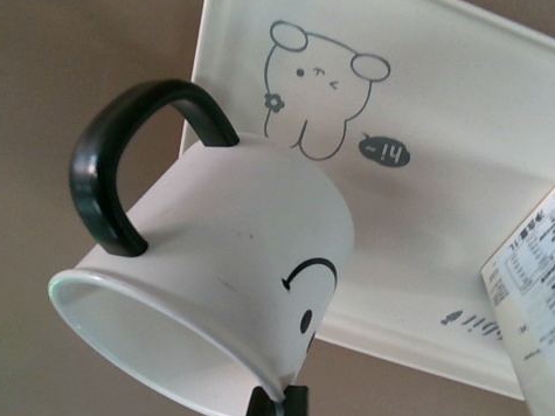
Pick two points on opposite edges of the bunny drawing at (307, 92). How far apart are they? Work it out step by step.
Actual size ≈ 5.1 cm
Edge pixels: (264, 75), (359, 113)
Apparent size = sqrt((359 - 264)^2 + (113 - 75)^2) = 102 px
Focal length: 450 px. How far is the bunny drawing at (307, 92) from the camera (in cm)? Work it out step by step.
Distance from the camera = focal length * actual size / apparent size = 450 * 5.1 / 102 = 22.5 cm
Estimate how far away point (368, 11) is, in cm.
20.1
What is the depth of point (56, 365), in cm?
39.0
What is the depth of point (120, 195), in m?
0.28
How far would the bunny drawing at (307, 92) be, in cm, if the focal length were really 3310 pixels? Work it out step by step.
Distance from the camera = focal length * actual size / apparent size = 3310 * 5.1 / 102 = 165.5 cm
